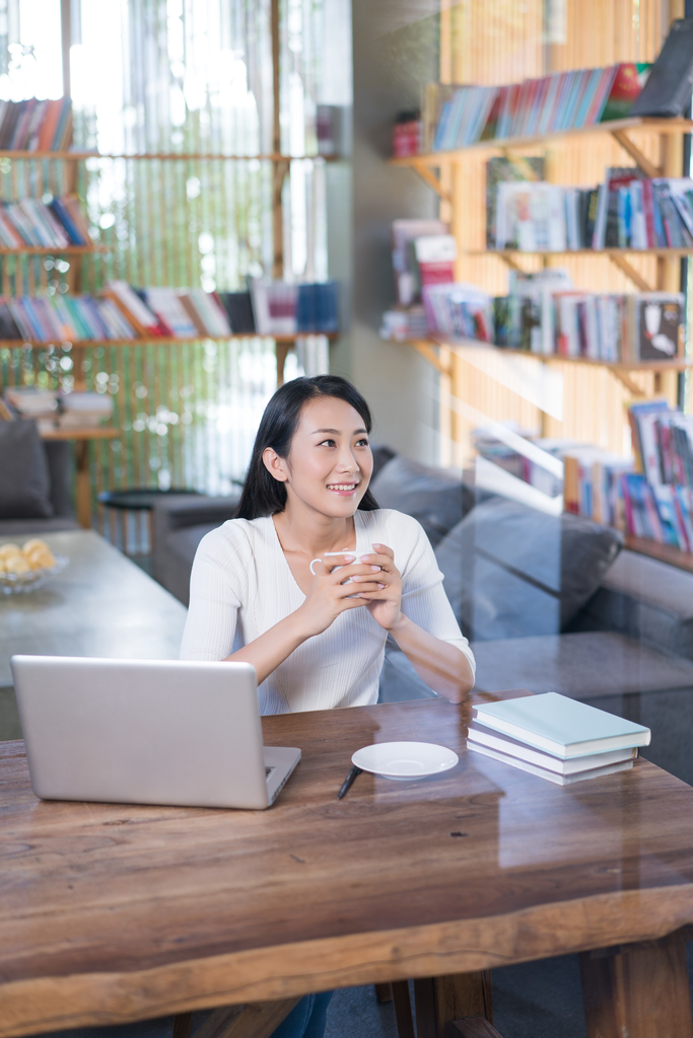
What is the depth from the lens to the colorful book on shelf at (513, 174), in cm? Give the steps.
Edges: (493, 157), (493, 246)
True size across the line of sight ≈ 24.7 cm
Apparent size = 246 − 157 = 89 px
Focal length ≈ 1130 px
Depth = focal length × true size / apparent size = 1130 × 24.7 / 89 = 313.6 cm
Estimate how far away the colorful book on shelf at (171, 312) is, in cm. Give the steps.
Edges: (155, 286), (185, 338)
True size across the line of sight ≈ 22.7 cm
Apparent size = √((185 − 155)² + (338 − 286)²) = 60 px
Depth = focal length × true size / apparent size = 1130 × 22.7 / 60 = 427.5 cm
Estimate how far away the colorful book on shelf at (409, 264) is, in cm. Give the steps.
Edges: (409, 218), (409, 306)
True size across the line of sight ≈ 27.9 cm
Apparent size = 306 − 218 = 88 px
Depth = focal length × true size / apparent size = 1130 × 27.9 / 88 = 358.3 cm
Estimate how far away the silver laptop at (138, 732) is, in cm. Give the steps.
Edges: (23, 739), (300, 750)
True size across the line of sight ≈ 27.1 cm
Apparent size = √((300 − 23)² + (750 − 739)²) = 277 px
Depth = focal length × true size / apparent size = 1130 × 27.1 / 277 = 110.6 cm
